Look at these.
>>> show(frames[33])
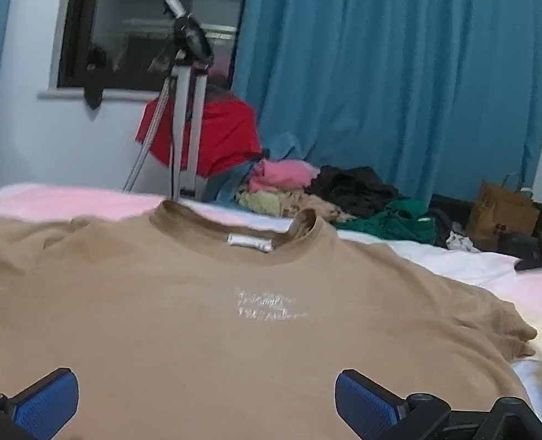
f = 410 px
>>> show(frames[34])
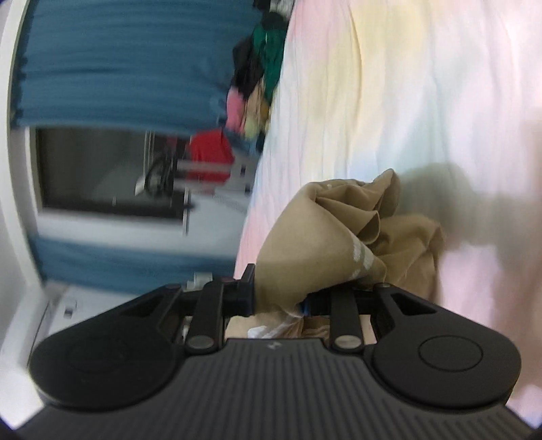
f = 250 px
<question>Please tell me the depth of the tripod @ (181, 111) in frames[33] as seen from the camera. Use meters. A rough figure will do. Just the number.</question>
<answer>1.1</answer>
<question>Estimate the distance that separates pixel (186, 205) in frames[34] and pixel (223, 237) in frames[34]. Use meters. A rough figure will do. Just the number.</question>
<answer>0.4</answer>
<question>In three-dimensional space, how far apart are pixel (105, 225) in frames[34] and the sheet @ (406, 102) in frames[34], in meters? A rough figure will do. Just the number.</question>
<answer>2.2</answer>
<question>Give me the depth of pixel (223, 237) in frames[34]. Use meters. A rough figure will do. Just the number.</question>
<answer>2.1</answer>
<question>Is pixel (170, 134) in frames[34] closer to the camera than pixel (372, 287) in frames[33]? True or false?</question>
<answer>false</answer>
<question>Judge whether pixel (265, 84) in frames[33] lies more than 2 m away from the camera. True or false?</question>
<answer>false</answer>
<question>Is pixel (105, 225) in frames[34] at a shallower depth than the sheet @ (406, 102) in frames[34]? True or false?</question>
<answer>false</answer>
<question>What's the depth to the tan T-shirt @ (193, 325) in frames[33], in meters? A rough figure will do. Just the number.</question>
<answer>0.3</answer>
